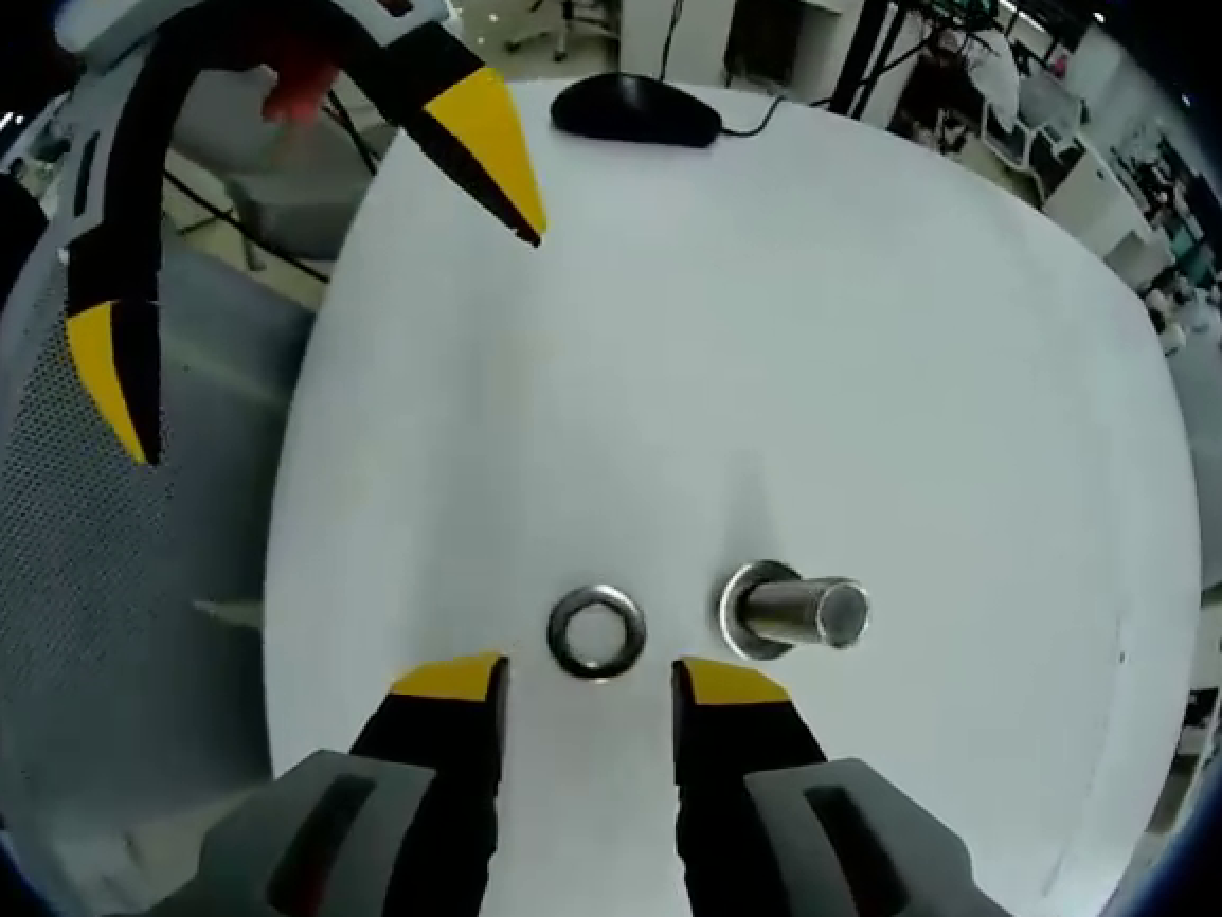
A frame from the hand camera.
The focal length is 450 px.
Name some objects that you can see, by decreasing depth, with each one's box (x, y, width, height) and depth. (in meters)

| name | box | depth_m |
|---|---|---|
| black computer mouse | [551, 72, 171, 76] | 0.218 |
| silver metal ring | [546, 585, 100, 97] | 0.157 |
| silver metal ring | [716, 561, 85, 100] | 0.148 |
| metal peg with base | [716, 561, 154, 100] | 0.124 |

